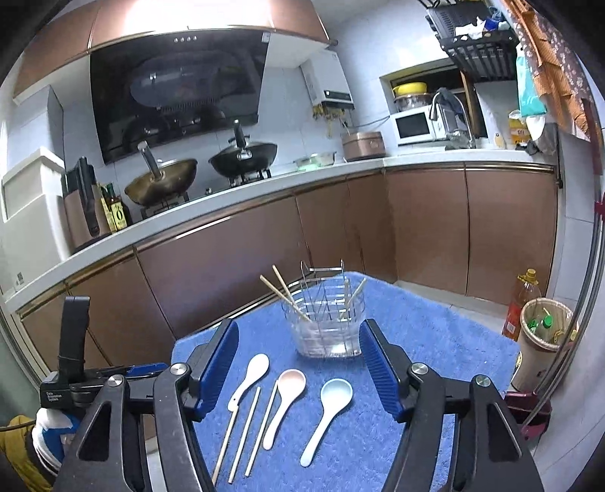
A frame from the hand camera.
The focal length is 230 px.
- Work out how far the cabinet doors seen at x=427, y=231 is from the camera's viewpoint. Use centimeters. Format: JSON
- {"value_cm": 103.8}
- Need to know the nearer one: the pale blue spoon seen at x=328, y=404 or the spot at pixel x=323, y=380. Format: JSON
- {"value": "pale blue spoon seen at x=328, y=404"}
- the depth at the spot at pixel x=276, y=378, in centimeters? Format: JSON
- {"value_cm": 39.4}
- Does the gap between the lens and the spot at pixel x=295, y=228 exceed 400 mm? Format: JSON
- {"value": true}
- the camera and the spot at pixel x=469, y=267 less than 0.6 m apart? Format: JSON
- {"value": false}
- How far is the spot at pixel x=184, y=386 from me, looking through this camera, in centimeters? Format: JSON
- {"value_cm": 7.0}
